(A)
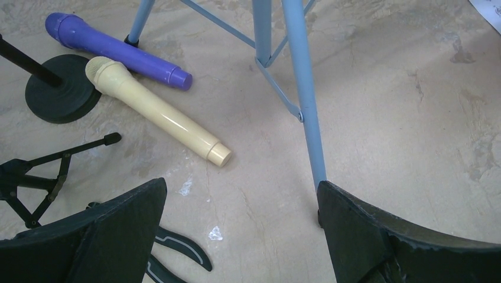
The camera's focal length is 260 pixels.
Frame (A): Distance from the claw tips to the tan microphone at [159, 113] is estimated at 221mm.
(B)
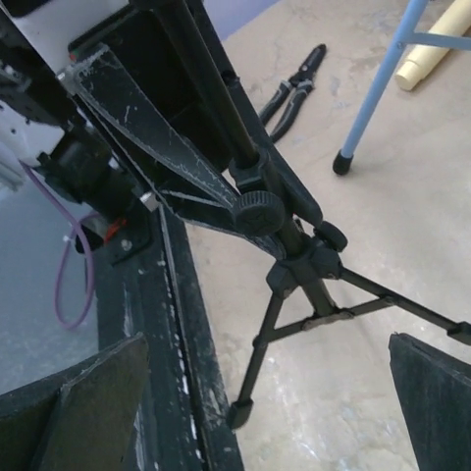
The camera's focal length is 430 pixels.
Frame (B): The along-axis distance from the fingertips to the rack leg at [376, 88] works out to 294mm.
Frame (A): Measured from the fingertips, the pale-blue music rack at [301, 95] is 94mm away.
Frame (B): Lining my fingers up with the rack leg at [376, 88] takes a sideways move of 99mm right.
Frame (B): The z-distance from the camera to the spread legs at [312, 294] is 247mm.
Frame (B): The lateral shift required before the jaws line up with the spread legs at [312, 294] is 25mm right.
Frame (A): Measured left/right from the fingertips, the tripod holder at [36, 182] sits 245mm left.
